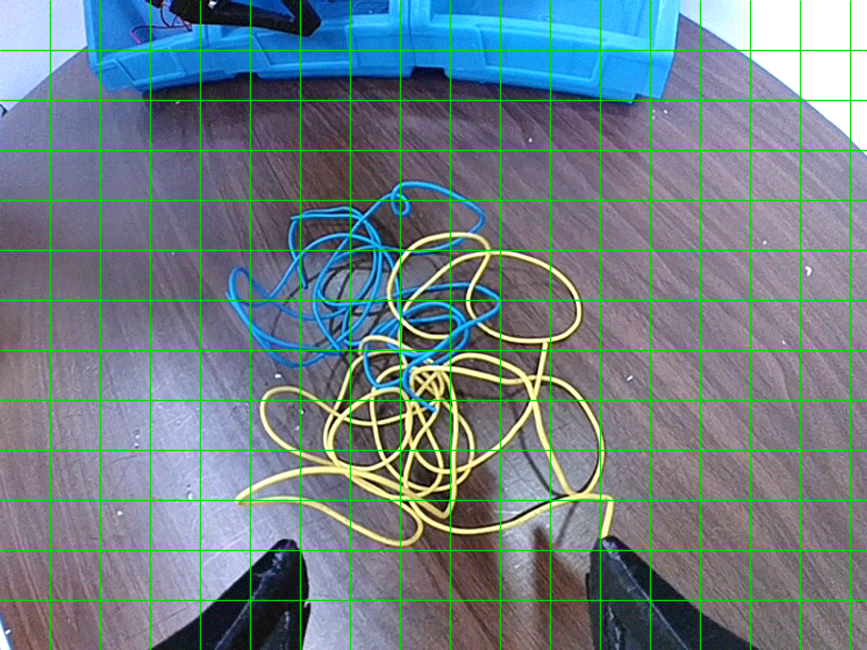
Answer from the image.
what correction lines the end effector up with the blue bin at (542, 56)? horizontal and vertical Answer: 5.7 cm right; 13.5 cm up.
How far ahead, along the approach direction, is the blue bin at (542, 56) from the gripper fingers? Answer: Roughly 21.2 cm.
